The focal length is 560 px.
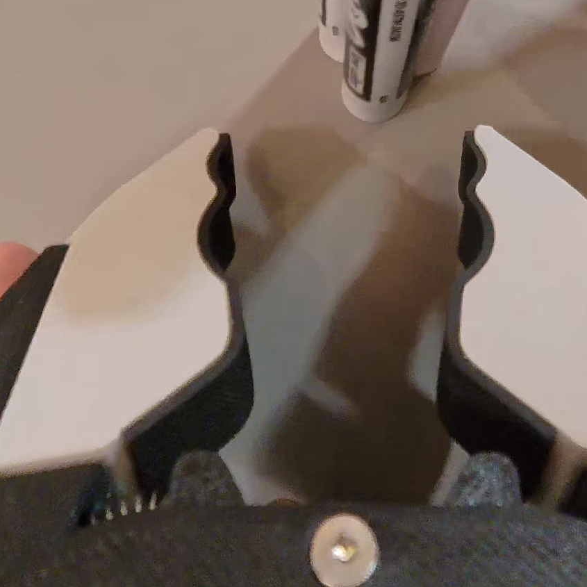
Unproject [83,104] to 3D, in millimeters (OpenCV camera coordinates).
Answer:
(-58, -54, 156)

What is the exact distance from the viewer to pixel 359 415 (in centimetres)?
15.2

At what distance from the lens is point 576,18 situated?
145 millimetres

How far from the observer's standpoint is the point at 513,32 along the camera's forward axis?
14.7 cm

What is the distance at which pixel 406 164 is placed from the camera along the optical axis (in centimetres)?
15.0

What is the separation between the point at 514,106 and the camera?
147 millimetres

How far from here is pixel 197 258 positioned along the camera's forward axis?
0.298ft

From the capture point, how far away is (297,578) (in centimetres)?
5.5

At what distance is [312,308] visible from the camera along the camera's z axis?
0.152 m

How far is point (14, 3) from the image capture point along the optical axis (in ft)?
0.514
